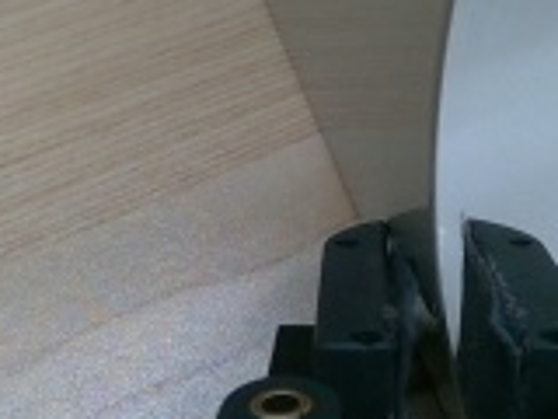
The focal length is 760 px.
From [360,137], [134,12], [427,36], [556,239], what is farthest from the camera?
[134,12]

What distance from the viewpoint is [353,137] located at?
10.2cm

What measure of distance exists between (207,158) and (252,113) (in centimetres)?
1.3

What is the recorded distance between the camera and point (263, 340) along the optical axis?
0.11 metres

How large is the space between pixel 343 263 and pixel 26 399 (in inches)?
2.01

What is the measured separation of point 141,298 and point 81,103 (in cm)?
4.1

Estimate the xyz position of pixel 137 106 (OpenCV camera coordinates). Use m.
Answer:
(-0.025, -0.018, 0.139)

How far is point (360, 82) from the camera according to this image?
0.10 m

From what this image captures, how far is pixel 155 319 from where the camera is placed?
0.377ft

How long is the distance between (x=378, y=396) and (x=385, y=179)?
32 mm

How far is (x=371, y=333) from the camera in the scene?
7.5cm

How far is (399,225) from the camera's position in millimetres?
94

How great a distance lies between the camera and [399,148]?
0.288 feet

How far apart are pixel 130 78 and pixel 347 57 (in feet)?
0.19

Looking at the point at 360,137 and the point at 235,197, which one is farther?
the point at 235,197

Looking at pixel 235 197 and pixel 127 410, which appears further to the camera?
pixel 235 197

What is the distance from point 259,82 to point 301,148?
0.68 inches

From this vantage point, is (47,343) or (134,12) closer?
(47,343)

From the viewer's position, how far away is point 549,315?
74 millimetres

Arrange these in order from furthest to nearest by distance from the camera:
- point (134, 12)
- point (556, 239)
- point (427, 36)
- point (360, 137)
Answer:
point (134, 12) > point (556, 239) > point (360, 137) > point (427, 36)

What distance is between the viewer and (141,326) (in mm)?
114

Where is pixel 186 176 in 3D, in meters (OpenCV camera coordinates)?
(-0.015, -0.005, 0.130)

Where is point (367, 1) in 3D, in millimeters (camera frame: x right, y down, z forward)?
(10, -24, 88)
